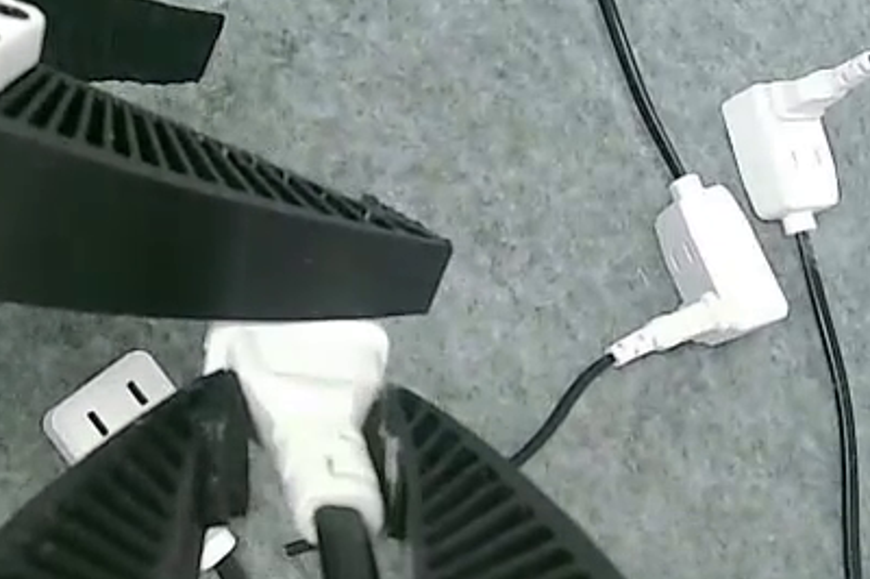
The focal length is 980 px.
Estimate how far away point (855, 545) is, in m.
0.335
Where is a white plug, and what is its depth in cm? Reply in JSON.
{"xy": [775, 127], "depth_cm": 36.6}
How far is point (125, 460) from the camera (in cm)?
10.8
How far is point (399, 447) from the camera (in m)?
0.119
